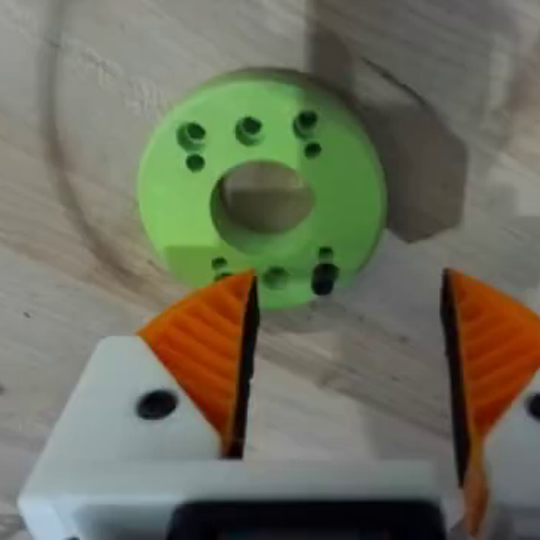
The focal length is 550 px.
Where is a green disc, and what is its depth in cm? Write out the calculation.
Location: (260, 119)
Endpoints: (146, 151), (383, 222)
Size in the image = √((383 − 146)² + (222 − 151)²) = 247 px
True size ≈ 8.5 cm
Distance = focal length × true size / size in the image = 550 × 8.5 / 247 = 18.9 cm
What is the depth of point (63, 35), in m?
0.18
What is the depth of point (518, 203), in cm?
22.0
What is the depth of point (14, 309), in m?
0.23
